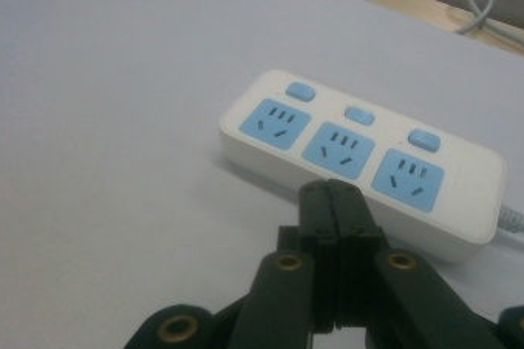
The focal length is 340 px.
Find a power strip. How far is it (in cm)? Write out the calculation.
Pixel: (306, 135)
Endpoints: (230, 110), (497, 216)
Size in the image = √((497 - 230)² + (216 - 110)²) = 287 px
Actual size ≈ 16.4 cm
Distance = focal length · actual size / size in the image = 340 · 16.4 / 287 = 19.4 cm
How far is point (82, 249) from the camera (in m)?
0.18
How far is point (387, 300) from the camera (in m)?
0.07
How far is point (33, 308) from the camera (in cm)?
16.4
